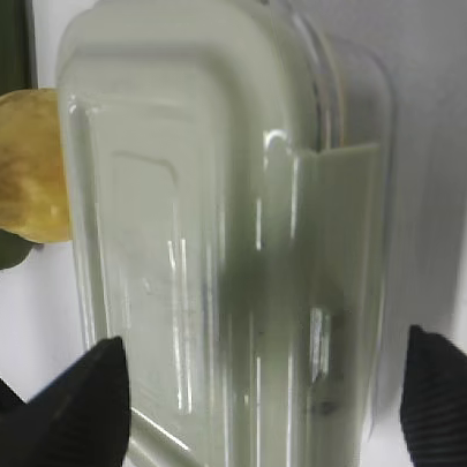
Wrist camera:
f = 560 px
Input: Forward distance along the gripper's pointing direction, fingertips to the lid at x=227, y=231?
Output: 1.6 cm
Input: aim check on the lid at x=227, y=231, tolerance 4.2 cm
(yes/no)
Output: yes
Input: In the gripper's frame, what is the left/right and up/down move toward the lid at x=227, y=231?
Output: left: 0.8 cm, up: 2.7 cm
